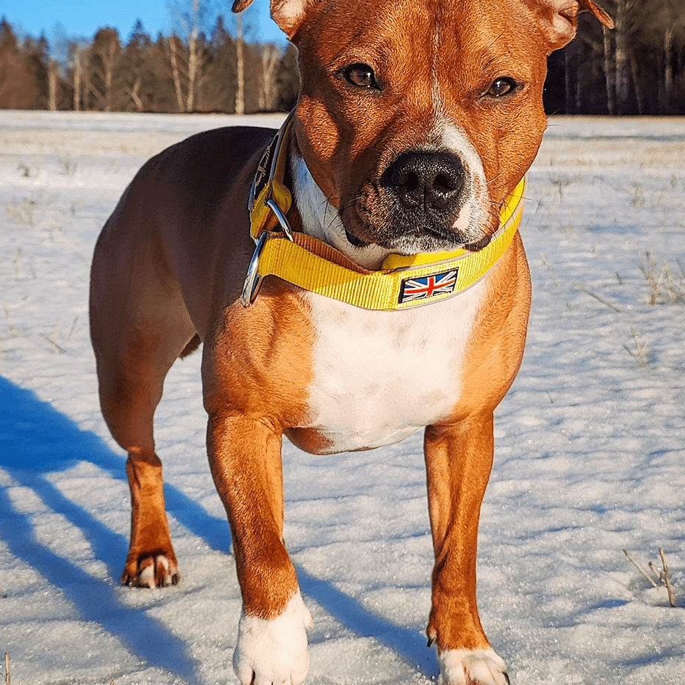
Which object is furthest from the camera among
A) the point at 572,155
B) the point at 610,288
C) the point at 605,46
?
the point at 605,46

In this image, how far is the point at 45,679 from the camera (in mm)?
2495

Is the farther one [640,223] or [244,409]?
[640,223]

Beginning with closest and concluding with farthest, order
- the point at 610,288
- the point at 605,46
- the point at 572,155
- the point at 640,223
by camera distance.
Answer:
the point at 610,288
the point at 640,223
the point at 572,155
the point at 605,46

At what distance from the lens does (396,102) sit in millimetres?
2309

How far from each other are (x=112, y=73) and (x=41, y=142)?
141ft

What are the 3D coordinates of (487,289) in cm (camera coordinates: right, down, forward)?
(42, -15, 259)

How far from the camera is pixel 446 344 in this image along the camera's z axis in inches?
98.5

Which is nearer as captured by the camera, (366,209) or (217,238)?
(366,209)

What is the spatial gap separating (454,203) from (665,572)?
1460mm

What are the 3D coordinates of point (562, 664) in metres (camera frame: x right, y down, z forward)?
(0.62, 0.91, 2.55)

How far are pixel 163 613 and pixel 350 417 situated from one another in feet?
3.18

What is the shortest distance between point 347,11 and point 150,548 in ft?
6.36

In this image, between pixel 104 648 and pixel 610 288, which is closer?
pixel 104 648

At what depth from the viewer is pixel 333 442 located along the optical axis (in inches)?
105

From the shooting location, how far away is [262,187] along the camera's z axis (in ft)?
8.81

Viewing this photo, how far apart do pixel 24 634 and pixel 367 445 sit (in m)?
1.18

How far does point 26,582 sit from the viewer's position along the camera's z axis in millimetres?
3115

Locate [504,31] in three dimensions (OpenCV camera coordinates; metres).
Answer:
(0.45, -0.87, 2.51)

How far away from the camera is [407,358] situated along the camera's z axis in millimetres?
2477

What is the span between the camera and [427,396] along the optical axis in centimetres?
250

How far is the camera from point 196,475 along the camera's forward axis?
4.17m

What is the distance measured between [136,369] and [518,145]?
171 cm
